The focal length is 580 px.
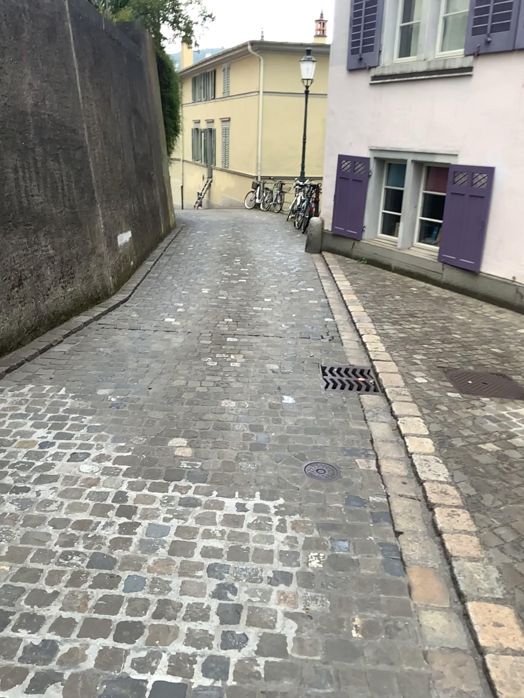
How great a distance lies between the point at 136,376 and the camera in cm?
382

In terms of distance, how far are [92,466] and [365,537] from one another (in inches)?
50.5

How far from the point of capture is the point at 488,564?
84.1 inches

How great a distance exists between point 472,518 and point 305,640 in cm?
99

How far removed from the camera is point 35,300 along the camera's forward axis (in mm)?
4367

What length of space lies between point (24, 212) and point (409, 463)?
3208 mm

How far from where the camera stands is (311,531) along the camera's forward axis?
2.32m

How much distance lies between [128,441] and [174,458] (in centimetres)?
29

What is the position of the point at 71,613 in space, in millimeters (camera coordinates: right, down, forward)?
(-604, 866, 1839)

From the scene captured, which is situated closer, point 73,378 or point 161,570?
point 161,570

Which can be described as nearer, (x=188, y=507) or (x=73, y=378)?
(x=188, y=507)

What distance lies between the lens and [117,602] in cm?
190

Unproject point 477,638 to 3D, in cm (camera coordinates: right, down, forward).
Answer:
(68, 93, 182)

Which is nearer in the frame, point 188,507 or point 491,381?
point 188,507

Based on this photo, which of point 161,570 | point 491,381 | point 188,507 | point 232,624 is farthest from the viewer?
point 491,381

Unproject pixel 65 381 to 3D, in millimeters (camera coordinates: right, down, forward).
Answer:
(-1241, 257, 3672)

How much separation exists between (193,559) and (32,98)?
3659 millimetres

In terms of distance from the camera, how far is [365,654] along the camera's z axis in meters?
1.75

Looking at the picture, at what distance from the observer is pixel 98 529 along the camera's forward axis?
7.40 ft

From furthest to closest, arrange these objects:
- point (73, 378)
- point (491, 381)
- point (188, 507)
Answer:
point (491, 381) → point (73, 378) → point (188, 507)

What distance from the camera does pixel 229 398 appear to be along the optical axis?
356cm

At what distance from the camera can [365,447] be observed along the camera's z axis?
9.92ft

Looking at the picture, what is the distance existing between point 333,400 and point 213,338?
4.67 feet
